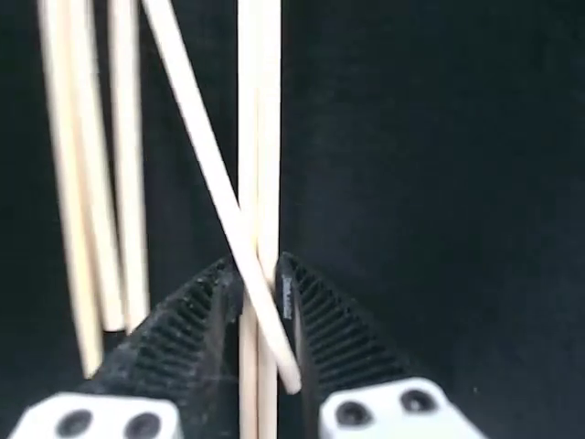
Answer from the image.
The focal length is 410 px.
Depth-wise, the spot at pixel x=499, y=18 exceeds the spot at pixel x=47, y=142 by 2.9 cm.
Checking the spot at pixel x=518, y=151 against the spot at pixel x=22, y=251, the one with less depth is the spot at pixel x=22, y=251.
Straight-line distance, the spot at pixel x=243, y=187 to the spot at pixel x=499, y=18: 11.7 cm.
